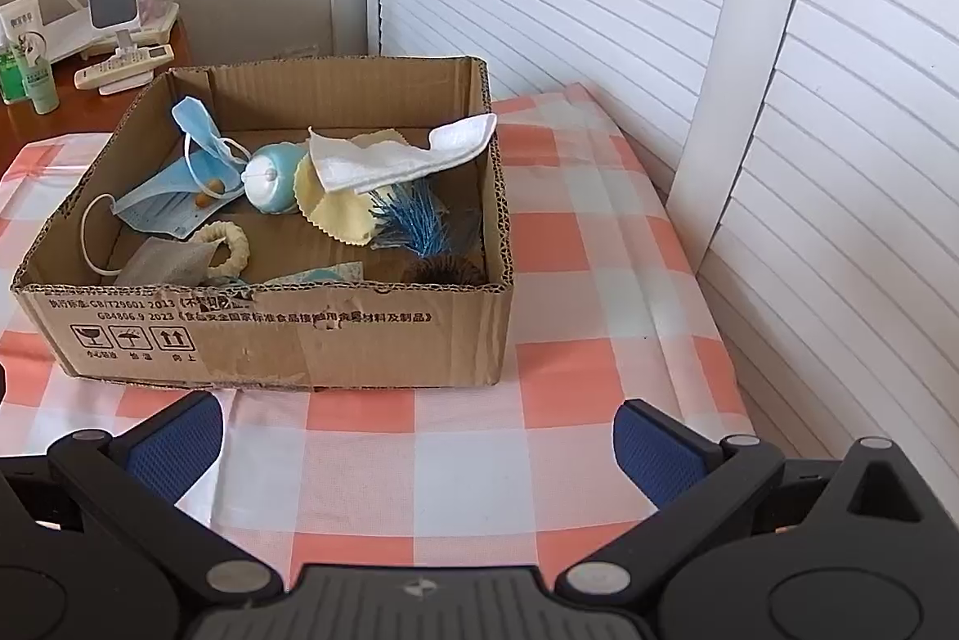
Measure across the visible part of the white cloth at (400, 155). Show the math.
True span ≈ 10.2 cm
Opposite edges: (313, 163), (485, 148)
Apparent span = √((485 - 313)² + (163 - 148)²) = 173 px
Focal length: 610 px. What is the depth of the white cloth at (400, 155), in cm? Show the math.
Depth = focal length × true span / apparent span = 610 × 10.2 / 173 = 36.0 cm
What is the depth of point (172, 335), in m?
0.275
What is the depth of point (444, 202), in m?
0.393
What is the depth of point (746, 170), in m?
0.360
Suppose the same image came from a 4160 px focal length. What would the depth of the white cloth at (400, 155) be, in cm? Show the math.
Depth = focal length × true span / apparent span = 4160 × 10.2 / 173 = 245.3 cm
